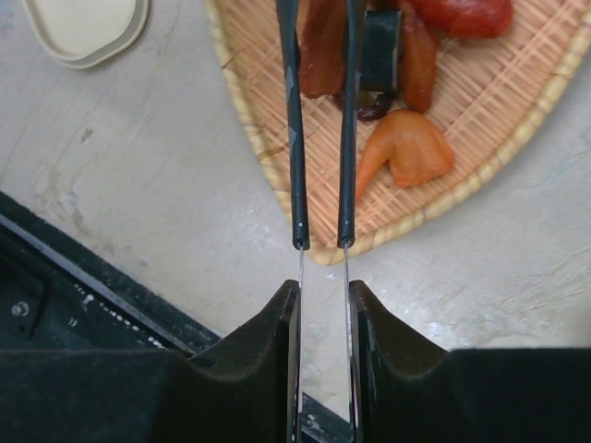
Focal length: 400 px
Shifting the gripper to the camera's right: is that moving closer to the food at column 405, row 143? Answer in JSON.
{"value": "yes"}
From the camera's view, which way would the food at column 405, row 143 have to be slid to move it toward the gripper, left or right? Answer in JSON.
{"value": "left"}
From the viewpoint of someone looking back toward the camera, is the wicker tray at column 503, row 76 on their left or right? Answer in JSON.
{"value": "left"}
